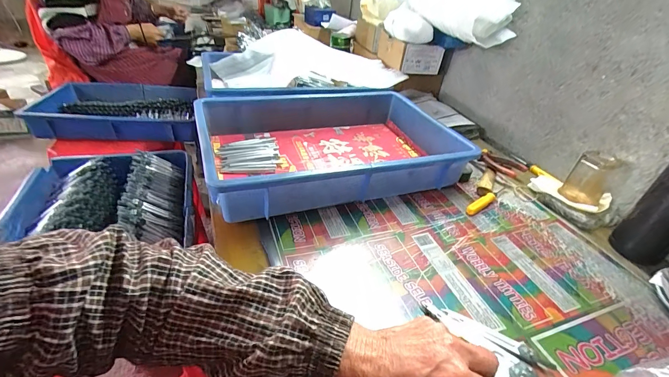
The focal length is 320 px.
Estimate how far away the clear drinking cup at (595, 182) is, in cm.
52.9
